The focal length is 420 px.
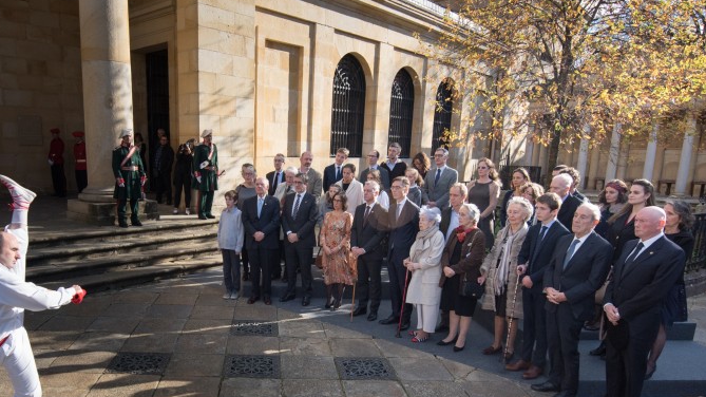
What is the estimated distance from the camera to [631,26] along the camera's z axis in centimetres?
976

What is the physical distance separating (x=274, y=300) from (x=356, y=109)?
30.0 feet

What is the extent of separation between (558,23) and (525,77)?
1.82m

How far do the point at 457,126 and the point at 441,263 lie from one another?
14.0m

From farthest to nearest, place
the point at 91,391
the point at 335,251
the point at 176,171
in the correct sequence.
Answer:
1. the point at 176,171
2. the point at 335,251
3. the point at 91,391

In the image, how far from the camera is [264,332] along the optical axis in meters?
5.39

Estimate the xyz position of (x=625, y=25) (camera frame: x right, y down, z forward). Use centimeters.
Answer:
(565, -362, 962)

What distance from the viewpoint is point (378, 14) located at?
13807 mm

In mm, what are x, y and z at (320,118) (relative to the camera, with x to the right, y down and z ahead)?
(-1019, -2375, 12603)

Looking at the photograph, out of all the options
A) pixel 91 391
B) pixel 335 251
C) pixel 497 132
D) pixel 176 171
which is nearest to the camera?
pixel 91 391

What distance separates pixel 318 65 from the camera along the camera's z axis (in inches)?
481

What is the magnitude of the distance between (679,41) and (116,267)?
488 inches

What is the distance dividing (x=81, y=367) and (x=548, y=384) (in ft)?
15.8

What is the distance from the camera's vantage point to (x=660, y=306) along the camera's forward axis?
394cm

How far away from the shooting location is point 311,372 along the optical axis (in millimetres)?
4492

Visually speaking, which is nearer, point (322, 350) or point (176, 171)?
point (322, 350)

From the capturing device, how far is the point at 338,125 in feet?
45.3

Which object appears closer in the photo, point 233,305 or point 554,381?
point 554,381

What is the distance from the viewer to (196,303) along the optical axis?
613 cm

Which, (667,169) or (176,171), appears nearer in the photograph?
(176,171)

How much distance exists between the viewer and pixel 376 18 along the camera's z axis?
45.6ft

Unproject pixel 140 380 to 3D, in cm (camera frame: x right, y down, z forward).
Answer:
(-213, 183, 402)

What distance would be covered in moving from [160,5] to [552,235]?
10033mm
